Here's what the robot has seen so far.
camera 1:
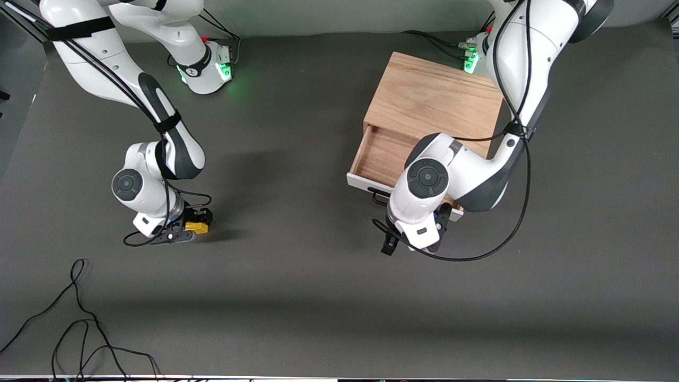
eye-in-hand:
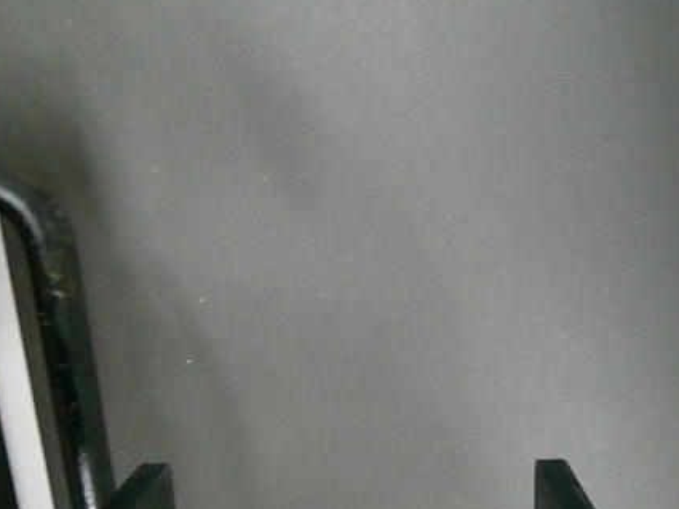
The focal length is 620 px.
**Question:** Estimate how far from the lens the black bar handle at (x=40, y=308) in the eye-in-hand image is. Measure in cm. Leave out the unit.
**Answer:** 15.4

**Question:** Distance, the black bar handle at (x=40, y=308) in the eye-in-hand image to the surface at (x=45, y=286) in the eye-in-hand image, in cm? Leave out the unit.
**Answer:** 0.6

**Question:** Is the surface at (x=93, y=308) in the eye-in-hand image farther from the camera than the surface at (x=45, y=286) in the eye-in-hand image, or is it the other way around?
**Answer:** surface at (x=93, y=308) in the eye-in-hand image

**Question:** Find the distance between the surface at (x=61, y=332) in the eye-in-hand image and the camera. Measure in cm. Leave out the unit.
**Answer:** 15.6

